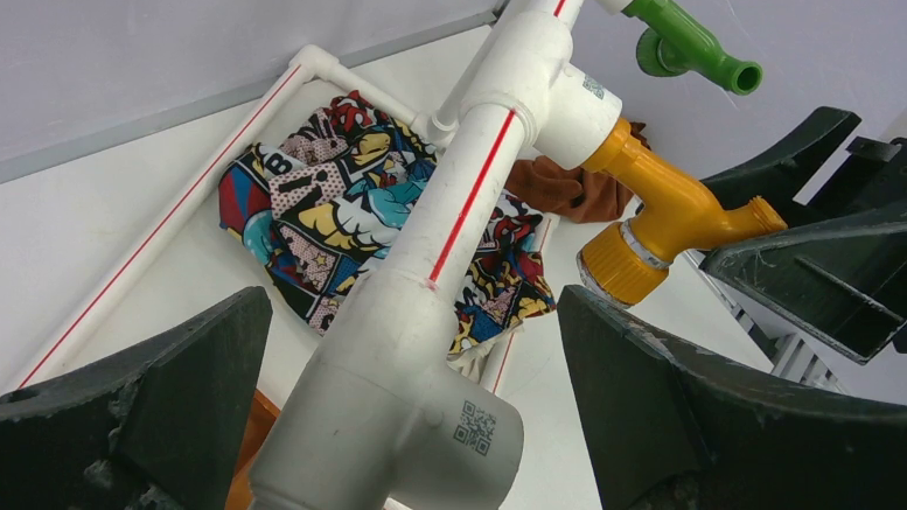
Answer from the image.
Q1. distance left right from fingers to the green faucet located at (678, 48), in centimeters? Return JSON. Use signs: + is right.
A1. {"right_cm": 16.8}

Q2. sideways move needed to align with the orange faucet located at (682, 223), in centimeters? Return JSON. Use signs: + is right.
A2. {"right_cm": 12.2}

Q3. What depth does the camera see the orange faucet located at (682, 223) at, in centimeters? Return JSON.
A3. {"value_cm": 22.8}

Q4. How far into the scene is the green faucet located at (678, 48), counting from the camera, in centimeters? Return JSON.
A4. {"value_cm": 31.8}

